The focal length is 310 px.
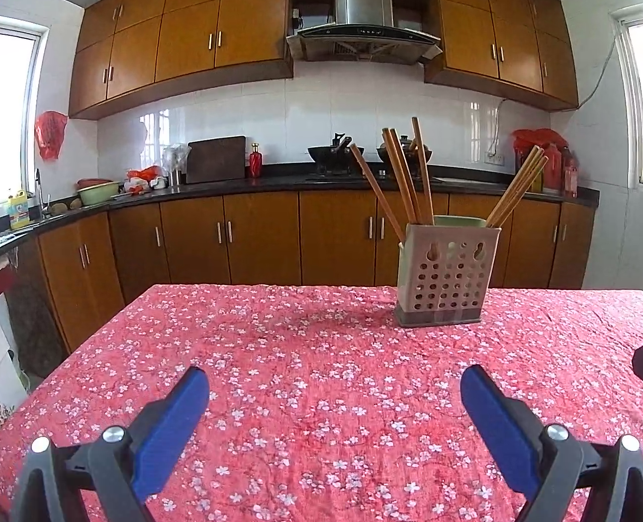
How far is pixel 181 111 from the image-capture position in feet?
6.054

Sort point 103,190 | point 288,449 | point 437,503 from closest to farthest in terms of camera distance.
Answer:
1. point 437,503
2. point 288,449
3. point 103,190

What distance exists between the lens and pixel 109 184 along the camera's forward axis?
5.704 feet

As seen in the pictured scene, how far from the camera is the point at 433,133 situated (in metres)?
1.878

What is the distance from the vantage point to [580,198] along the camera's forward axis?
1456mm

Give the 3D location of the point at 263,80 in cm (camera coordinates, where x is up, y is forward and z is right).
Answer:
(123.3, 179.3, -40.4)

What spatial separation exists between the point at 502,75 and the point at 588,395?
195.8 cm

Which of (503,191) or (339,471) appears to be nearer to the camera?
(339,471)

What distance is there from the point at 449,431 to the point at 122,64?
2.362 meters

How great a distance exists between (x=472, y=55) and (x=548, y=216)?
1.085 meters

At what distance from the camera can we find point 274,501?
0.535 feet

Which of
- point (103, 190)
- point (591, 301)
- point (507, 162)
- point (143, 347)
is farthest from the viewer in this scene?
point (507, 162)

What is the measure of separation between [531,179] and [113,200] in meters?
2.096

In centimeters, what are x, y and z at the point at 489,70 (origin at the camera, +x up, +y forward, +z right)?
(120.2, 140.0, 99.8)

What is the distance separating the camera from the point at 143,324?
0.405 metres

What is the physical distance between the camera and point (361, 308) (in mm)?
459

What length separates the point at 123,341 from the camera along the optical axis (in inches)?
13.97

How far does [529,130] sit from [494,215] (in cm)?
213.0

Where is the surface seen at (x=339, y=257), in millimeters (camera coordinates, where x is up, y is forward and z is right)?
(17, 1551, 90)

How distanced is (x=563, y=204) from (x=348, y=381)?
6.213ft

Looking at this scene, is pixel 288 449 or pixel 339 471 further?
pixel 288 449

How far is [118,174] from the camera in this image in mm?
1960

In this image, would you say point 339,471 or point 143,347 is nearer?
point 339,471
